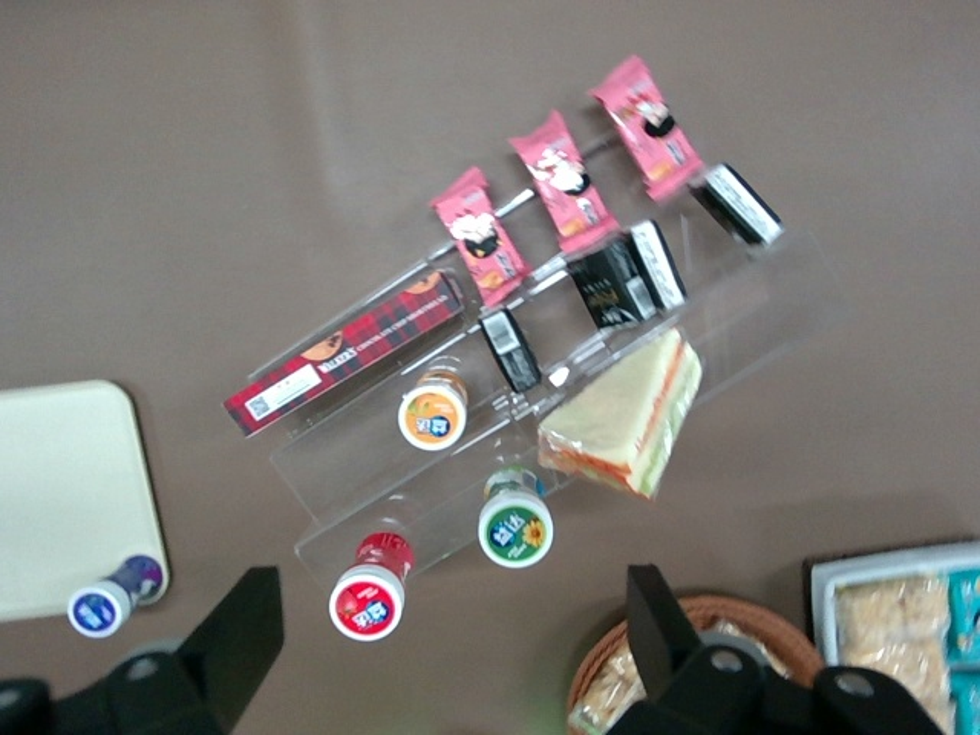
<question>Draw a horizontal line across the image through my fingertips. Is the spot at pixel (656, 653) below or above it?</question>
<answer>below</answer>
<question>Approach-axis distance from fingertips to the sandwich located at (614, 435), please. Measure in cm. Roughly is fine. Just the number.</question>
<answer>25</answer>
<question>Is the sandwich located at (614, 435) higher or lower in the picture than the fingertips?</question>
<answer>higher</answer>
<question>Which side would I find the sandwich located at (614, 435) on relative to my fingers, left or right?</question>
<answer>right</answer>
